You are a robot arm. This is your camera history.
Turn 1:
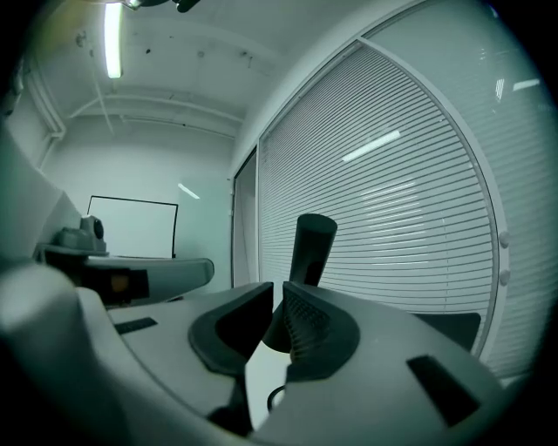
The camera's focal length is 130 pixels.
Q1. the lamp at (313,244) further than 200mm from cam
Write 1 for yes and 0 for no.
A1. 0

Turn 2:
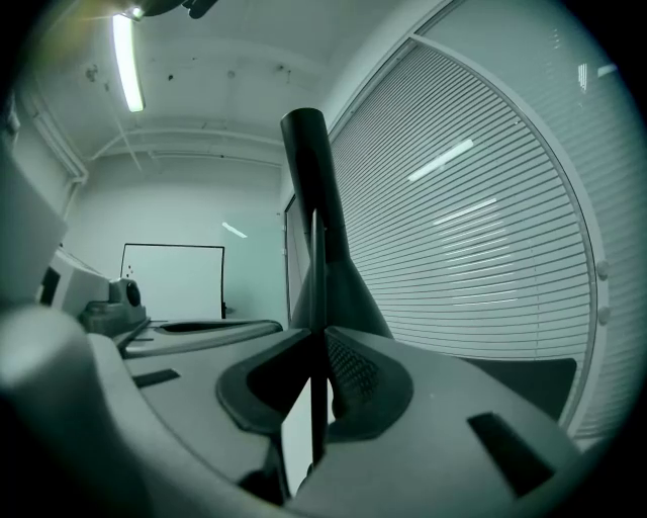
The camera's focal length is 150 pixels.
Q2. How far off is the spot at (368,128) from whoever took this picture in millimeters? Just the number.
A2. 651

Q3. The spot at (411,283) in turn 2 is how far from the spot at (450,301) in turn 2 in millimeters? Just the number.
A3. 143

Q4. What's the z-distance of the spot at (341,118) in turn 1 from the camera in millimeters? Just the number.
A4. 504

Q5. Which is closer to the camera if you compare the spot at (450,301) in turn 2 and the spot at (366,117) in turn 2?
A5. spot at (450,301) in turn 2

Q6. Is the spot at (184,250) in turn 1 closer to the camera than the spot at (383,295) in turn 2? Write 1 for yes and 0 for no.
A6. 0

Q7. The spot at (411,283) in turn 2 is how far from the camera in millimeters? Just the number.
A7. 487

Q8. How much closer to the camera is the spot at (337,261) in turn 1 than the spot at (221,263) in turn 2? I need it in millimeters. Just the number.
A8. 839

